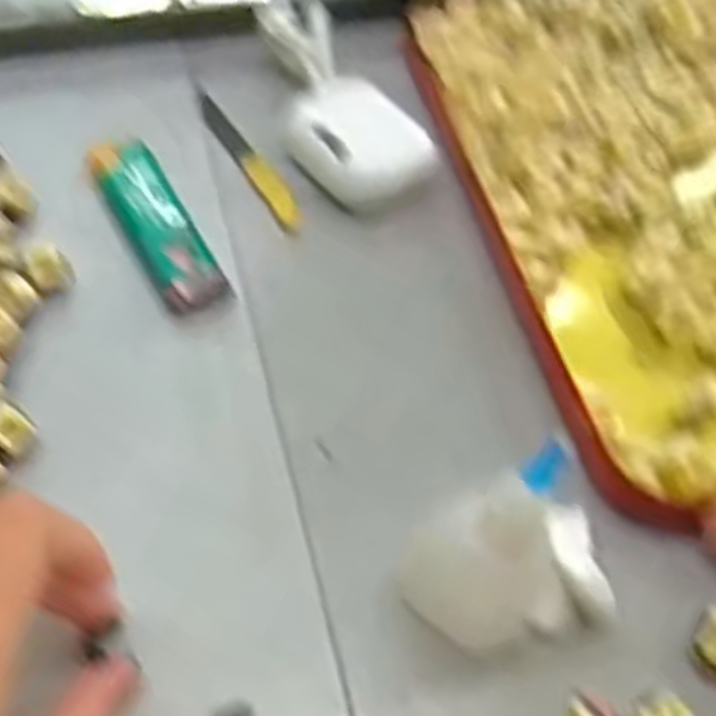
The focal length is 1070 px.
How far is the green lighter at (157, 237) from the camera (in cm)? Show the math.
Edge pixels: (108, 142), (204, 306)
Real span across the line of sight: about 6.8 cm
Span in the image = sqrt((204 - 108)^2 + (306 - 142)^2) = 190 px
Distance from the camera = focal length * real span / span in the image = 1070 * 6.8 / 190 = 38.3 cm
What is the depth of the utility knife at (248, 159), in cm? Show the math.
Edge pixels: (196, 87), (299, 226)
Real span across the line of sight: about 6.6 cm
Span in the image = sqrt((299 - 196)^2 + (226 - 87)^2) = 173 px
Distance from the camera = focal length * real span / span in the image = 1070 * 6.6 / 173 = 40.8 cm
